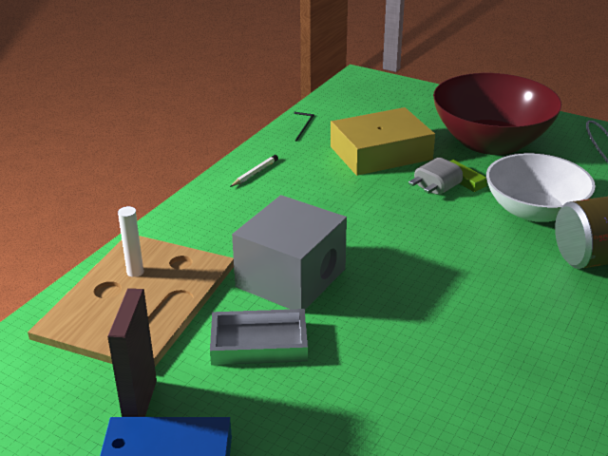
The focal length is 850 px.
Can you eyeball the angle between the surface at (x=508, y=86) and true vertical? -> 24 degrees
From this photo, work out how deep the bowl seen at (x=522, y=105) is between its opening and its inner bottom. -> 5.1 centimetres
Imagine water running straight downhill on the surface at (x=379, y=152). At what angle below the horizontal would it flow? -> 90 degrees
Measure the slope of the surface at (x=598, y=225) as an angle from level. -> 42 degrees
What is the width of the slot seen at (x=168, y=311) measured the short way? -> 2.7 centimetres
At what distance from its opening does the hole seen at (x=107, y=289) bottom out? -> 0.5 centimetres
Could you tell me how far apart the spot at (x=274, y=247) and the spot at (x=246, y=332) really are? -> 8.0 centimetres
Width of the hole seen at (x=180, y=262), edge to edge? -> 2.3 centimetres
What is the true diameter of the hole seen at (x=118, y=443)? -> 1.0 centimetres
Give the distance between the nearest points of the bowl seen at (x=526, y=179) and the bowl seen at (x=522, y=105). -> 3.3 centimetres
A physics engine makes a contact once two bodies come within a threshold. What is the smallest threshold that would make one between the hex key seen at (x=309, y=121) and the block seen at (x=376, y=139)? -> 4.3 centimetres
